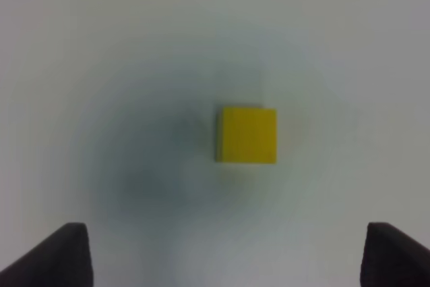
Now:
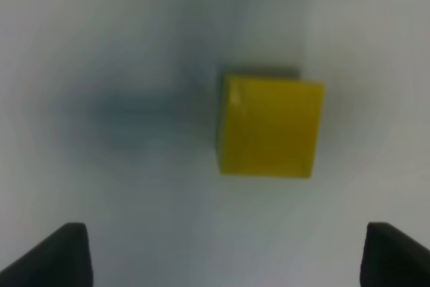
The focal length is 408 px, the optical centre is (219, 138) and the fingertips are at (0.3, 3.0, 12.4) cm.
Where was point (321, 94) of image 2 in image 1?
[275, 114]
